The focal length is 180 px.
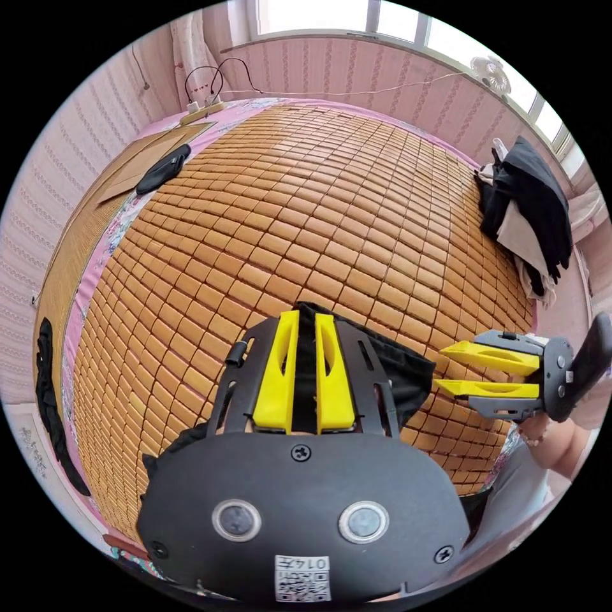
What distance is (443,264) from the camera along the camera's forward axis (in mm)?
205

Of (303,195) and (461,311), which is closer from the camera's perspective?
(461,311)

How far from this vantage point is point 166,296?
20.1 cm

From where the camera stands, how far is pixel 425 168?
25.8 centimetres

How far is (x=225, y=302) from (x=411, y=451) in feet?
0.69

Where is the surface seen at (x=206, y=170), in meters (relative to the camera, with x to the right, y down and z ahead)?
(-0.201, -0.282, 0.256)

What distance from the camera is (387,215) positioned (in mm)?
223

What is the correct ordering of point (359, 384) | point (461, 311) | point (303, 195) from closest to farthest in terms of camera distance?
1. point (359, 384)
2. point (461, 311)
3. point (303, 195)

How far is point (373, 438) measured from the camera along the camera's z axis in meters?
0.05

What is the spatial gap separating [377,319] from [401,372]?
2.66 inches

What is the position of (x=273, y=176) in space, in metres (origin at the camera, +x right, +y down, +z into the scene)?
(-0.056, -0.221, 0.242)

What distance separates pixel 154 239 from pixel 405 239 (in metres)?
0.39

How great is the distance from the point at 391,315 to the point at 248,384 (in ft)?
0.57

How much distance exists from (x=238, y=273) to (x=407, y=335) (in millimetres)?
212

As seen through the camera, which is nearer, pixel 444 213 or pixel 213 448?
pixel 213 448

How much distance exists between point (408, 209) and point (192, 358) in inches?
14.49

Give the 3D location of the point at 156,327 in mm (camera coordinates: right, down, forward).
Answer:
(-205, 21, 192)

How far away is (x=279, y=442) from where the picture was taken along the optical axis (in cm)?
4.8

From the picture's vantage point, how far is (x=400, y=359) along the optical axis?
0.18 meters

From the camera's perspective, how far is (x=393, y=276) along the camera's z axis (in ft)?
0.66

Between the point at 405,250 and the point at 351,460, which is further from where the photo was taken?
the point at 405,250

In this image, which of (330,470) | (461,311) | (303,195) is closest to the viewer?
(330,470)

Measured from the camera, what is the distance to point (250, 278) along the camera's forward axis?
20.4 centimetres
